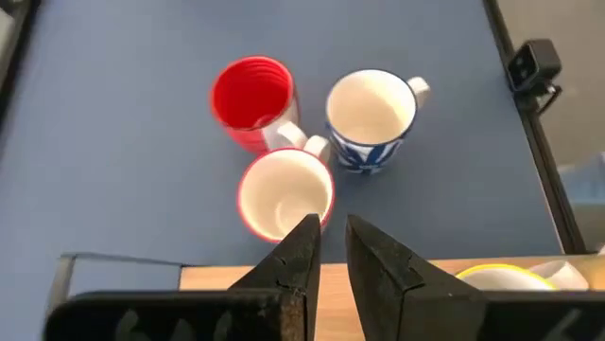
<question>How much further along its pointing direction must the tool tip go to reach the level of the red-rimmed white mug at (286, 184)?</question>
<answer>Around 18.9 cm.</answer>
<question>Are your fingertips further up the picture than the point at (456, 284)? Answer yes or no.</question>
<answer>Yes.</answer>
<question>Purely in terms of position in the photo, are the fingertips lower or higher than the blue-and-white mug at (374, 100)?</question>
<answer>Lower.</answer>
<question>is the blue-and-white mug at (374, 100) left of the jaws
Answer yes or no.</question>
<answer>No.</answer>
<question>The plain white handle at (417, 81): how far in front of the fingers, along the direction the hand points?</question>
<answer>Around 22.4 cm.</answer>
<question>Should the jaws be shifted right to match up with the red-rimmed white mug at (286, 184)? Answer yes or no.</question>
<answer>No.</answer>
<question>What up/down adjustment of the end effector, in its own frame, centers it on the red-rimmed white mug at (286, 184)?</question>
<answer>Down 6.0 cm.</answer>
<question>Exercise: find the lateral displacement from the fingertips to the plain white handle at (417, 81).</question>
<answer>Right 10.2 cm.</answer>
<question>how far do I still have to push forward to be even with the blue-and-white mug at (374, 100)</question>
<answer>Around 22.9 cm.</answer>
